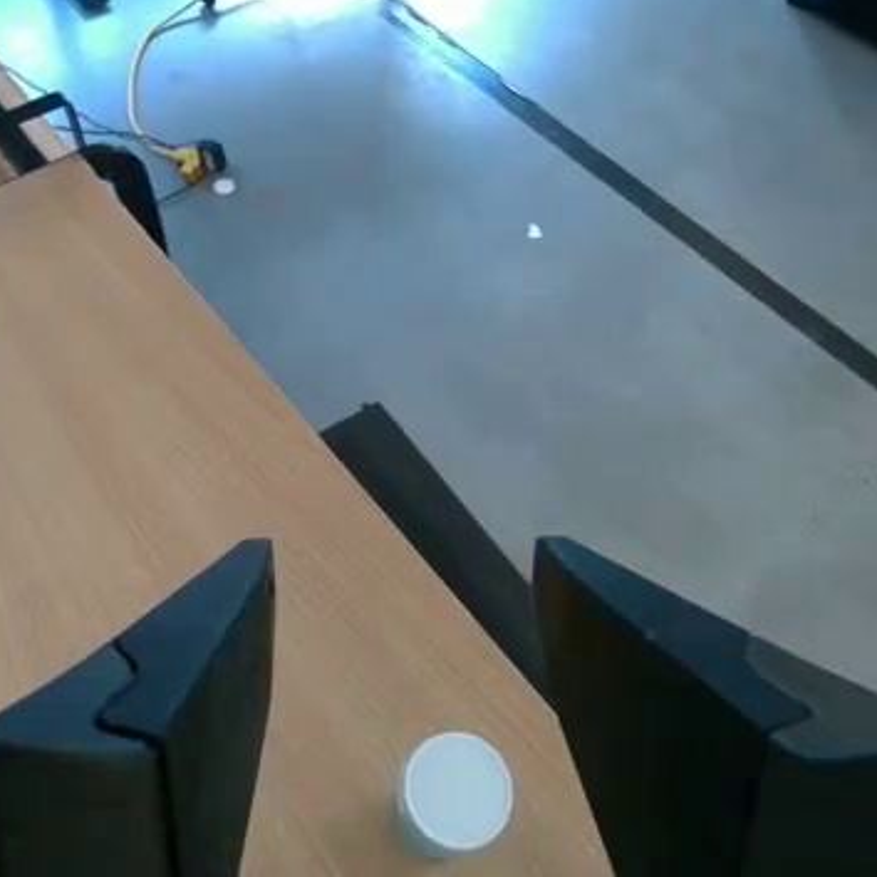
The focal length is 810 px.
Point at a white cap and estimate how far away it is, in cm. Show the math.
Position in the image: (454, 801)
Opposite edges: (400, 796), (511, 796)
Span in pixels = 511 - 400 = 111 px
Real span ≈ 2.6 cm
Depth = focal length · real span / span in pixels = 810 · 2.6 / 111 = 19.0 cm
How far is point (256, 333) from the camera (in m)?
1.66
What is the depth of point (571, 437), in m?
1.53
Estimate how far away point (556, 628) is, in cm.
9.7
